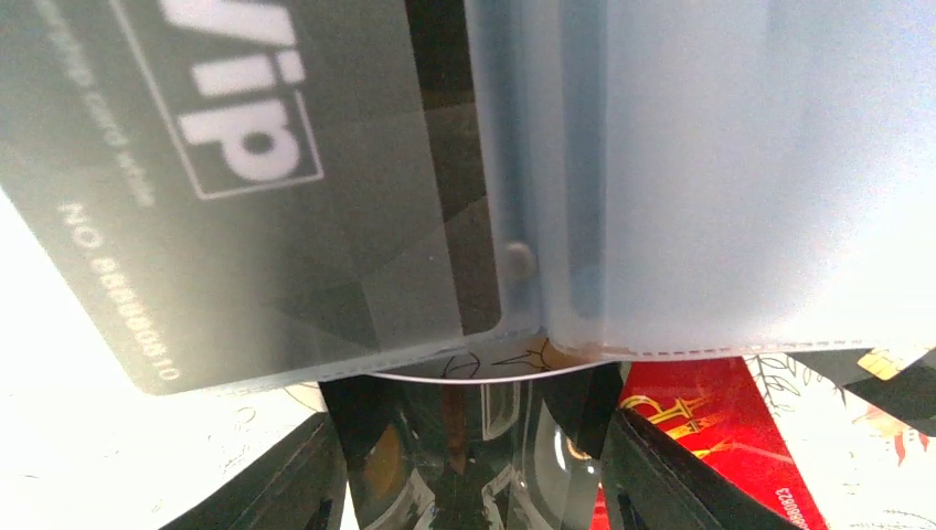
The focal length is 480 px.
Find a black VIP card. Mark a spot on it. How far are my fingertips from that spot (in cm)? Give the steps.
Where the fingertips would meet: at (479, 438), depth ≈ 9.5 cm
Black VIP card: at (242, 171), depth ≈ 5.6 cm
Forward = object depth - fingertip depth = 5.6 - 9.5 = -3.9 cm
Right of the fingertips ≈ -2.9 cm
Down from the fingertips ≈ -4.5 cm
Straight-line distance = √(forward² + right² + down²) = √((-3.9)² + (-2.9)² + (-4.5)²) = 6.6 cm
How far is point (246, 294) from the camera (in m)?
0.06
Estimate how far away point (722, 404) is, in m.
0.09
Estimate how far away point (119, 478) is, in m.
0.11
